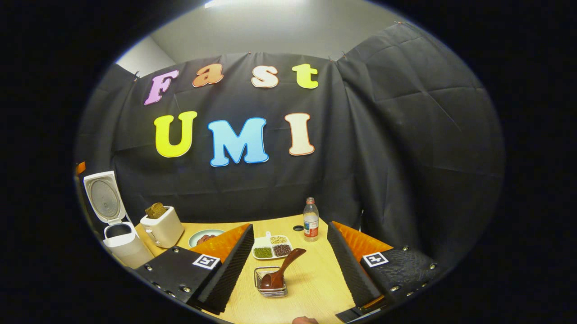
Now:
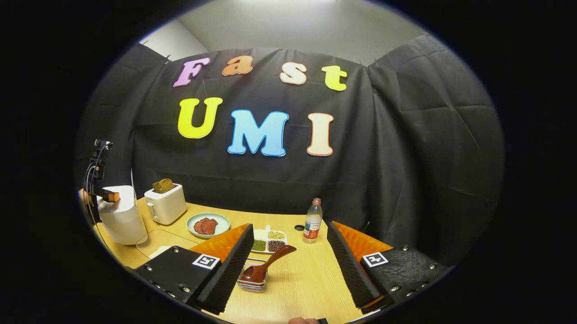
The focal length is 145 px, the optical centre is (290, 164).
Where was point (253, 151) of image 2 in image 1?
[236, 161]
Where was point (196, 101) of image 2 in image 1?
[170, 117]
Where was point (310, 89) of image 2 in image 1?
[283, 90]
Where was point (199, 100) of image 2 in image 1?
[173, 116]
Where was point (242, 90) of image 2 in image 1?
[216, 100]
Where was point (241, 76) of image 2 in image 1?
[212, 86]
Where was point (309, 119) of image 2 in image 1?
[287, 120]
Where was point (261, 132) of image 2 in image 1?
[241, 141]
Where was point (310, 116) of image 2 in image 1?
[287, 117]
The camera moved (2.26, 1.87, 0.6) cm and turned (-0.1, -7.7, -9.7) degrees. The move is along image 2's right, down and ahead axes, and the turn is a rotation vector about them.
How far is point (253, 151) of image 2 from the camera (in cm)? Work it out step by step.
In image 1: (236, 161)
Lens distortion: small
Corrected for the turn = (236, 161) rotated by (0.1, 7.7, 9.7) degrees = (258, 154)
Parallax in x = 258 − 253 = 5 px, too small to triangulate
Depth ≈ 83.2 cm
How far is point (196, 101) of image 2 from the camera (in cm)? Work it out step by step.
In image 1: (170, 117)
Lens distortion: too large to triangulate
Depth ≈ 72.1 cm
